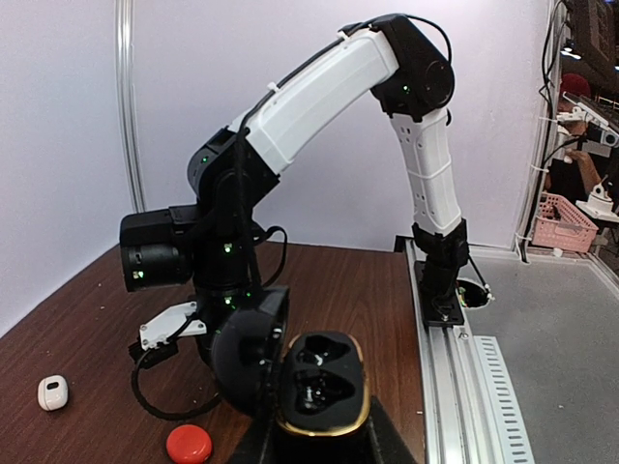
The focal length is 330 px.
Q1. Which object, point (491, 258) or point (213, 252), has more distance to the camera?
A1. point (491, 258)

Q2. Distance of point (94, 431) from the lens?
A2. about 28.1 cm

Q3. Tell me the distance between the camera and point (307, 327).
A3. about 48.3 cm

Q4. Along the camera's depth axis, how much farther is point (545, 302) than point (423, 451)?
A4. about 22.7 cm

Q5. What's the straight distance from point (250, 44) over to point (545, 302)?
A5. about 81.3 cm

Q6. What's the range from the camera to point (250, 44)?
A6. about 62.1 cm

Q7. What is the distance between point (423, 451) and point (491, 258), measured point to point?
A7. about 51.7 cm

